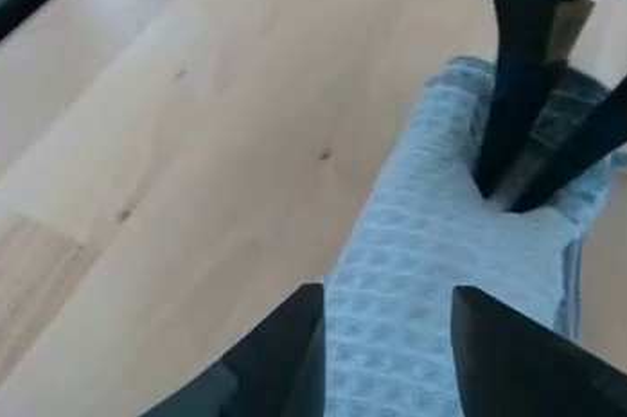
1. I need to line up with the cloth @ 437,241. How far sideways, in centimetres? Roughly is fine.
3cm right.
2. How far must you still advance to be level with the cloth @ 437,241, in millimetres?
83mm.
